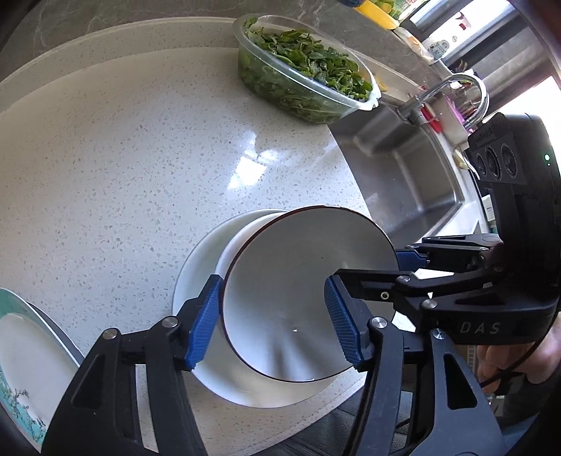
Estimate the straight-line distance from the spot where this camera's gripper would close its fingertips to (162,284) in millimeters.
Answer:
132

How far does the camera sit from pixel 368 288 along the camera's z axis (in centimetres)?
9.8

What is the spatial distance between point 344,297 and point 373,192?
2.371 feet

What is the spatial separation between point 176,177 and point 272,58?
18.8 centimetres

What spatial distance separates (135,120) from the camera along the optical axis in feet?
0.692

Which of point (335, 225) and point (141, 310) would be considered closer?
point (335, 225)

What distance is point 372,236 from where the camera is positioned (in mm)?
129

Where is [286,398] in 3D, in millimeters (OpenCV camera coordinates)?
(7, 147, 140)

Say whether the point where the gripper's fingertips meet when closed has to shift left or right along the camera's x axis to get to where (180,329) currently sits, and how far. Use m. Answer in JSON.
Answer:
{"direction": "left", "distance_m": 0.038}

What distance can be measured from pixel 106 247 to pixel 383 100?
2.740ft

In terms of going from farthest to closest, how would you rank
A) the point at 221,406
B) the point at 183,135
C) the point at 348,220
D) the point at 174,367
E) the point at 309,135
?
the point at 309,135 > the point at 183,135 > the point at 221,406 > the point at 348,220 > the point at 174,367

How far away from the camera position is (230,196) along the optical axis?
242 millimetres

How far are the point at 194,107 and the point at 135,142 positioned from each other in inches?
3.86

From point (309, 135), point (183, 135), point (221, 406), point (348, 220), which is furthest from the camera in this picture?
point (309, 135)

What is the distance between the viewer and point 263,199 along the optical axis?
0.256m

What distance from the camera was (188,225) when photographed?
0.701 feet

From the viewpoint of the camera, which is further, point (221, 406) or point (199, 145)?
point (199, 145)

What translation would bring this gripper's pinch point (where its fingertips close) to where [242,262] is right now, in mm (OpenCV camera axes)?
(-20, -15, -9)

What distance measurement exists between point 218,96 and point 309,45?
0.663 ft

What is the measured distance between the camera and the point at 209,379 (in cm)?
12.2

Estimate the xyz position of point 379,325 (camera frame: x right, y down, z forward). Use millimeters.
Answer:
(39, 38, 70)

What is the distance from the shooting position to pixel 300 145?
30.6 centimetres

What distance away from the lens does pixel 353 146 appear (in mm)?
747

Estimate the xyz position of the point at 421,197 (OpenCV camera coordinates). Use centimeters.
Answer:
(65.0, -13.6, 80.5)

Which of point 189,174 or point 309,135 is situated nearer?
point 189,174

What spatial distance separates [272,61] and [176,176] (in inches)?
7.20

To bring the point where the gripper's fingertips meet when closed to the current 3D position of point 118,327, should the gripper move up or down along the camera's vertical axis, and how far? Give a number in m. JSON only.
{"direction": "down", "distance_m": 0.067}
